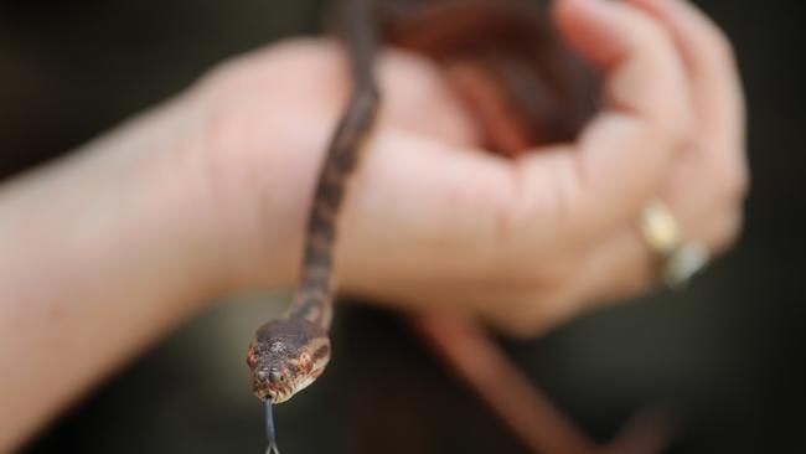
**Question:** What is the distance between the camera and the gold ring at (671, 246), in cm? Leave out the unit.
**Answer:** 28.6

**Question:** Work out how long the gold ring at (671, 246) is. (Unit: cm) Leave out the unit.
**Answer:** 2.0

